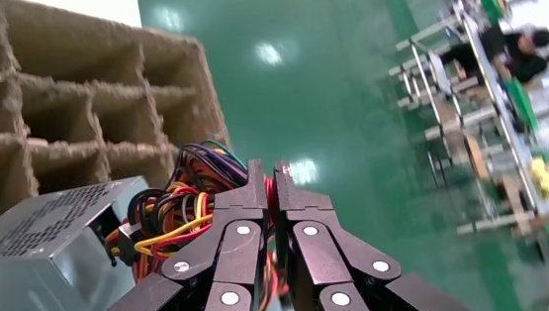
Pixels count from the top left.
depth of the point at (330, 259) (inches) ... 4.1
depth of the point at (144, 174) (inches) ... 22.7
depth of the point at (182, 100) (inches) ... 24.7
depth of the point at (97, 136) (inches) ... 19.1
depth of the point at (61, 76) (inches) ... 22.4
